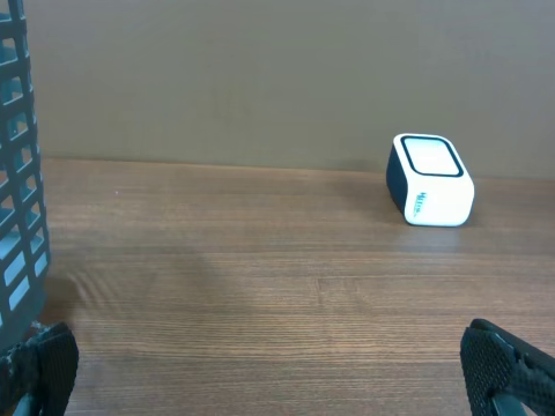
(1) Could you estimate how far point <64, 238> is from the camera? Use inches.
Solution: 16.3 in.
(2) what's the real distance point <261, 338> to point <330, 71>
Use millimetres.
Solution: 409 mm.
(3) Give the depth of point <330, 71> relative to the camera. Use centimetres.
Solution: 56.1 cm.
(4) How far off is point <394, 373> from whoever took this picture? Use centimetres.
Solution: 29.4 cm.
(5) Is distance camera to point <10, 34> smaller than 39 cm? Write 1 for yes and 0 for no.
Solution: 1
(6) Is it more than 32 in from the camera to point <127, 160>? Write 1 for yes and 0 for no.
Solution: 0
